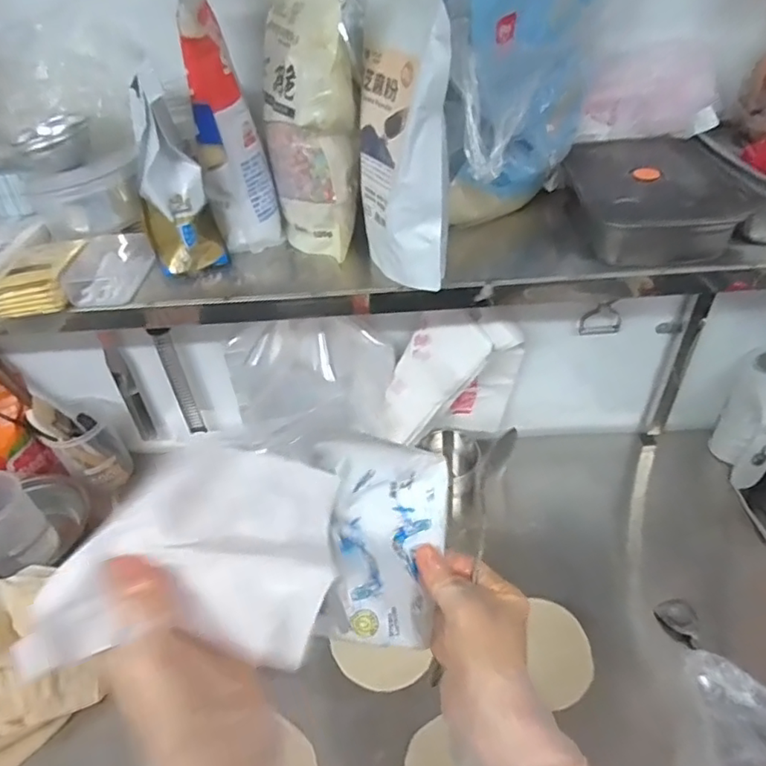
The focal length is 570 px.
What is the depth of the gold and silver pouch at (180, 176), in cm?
51.6
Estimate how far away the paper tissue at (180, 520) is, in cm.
32.4
